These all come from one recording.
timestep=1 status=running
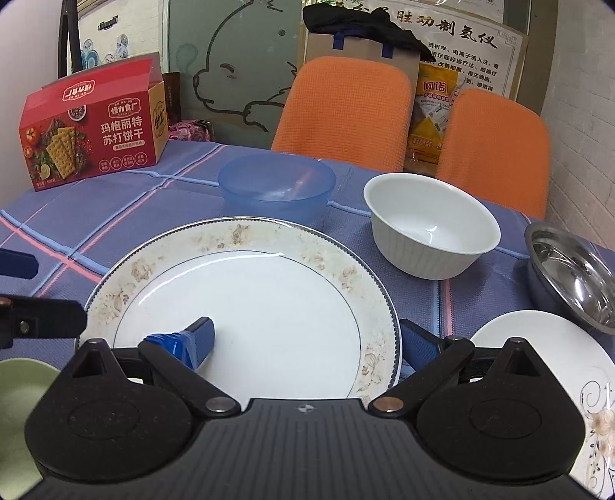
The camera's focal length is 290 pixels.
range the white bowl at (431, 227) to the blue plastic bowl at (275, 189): 15.6 centimetres
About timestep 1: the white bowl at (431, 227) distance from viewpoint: 25.0 centimetres
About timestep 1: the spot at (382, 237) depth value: 19.9 centimetres
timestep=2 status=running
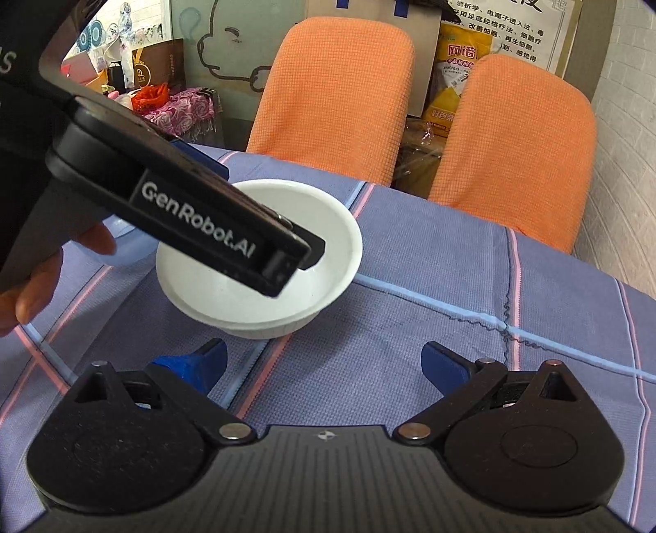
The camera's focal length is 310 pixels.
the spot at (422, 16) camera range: 63.2 centimetres
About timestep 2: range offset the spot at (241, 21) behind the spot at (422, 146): 15.0 centimetres
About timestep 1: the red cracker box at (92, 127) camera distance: 27.4 centimetres
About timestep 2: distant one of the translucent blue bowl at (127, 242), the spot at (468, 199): the spot at (468, 199)
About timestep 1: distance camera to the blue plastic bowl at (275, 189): 28.1 centimetres
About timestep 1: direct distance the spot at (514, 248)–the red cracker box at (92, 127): 53.6 centimetres
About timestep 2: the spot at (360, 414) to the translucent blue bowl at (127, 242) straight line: 18.8 centimetres
